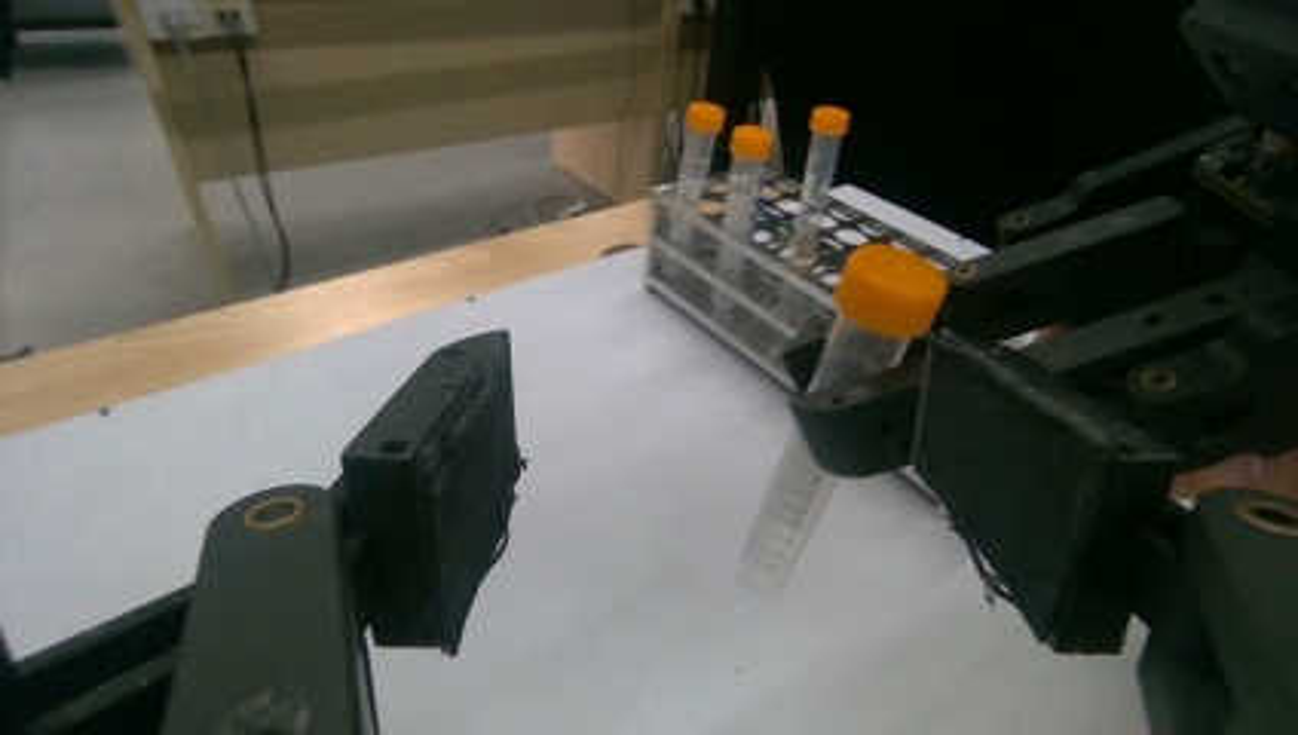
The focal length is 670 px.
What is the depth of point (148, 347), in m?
0.401
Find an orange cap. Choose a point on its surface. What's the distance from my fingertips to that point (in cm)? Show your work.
Where the fingertips would meet: at (707, 378), depth ~ 11.2 cm
Orange cap: at (889, 292), depth ~ 13.2 cm
Ahead = object depth - fingertip depth = 13.2 - 11.2 = 2.0 cm
Right of the fingertips ~ 3.8 cm
Down from the fingertips ~ -1.7 cm
Distance = sqrt(ahead**2 + right**2 + down**2) = sqrt(2.0**2 + 3.8**2 + (-1.7)**2) = 4.6 cm
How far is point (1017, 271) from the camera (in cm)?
15.7
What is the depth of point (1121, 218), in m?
0.150
